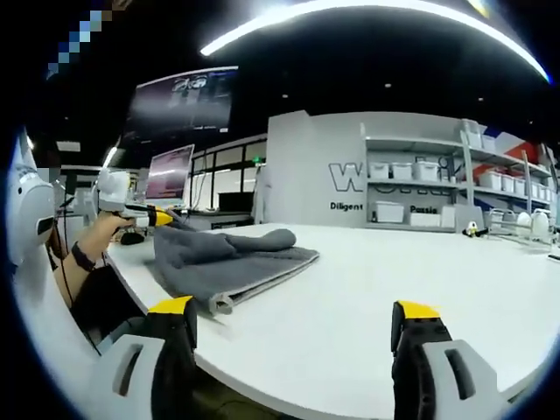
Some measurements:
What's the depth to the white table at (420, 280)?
Roughly 0.278 m.
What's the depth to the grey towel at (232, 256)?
Roughly 0.391 m.
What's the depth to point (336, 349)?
Roughly 0.138 m.
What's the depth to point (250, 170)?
Roughly 4.371 m.
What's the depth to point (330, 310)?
Roughly 0.217 m.
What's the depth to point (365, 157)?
Roughly 2.090 m.
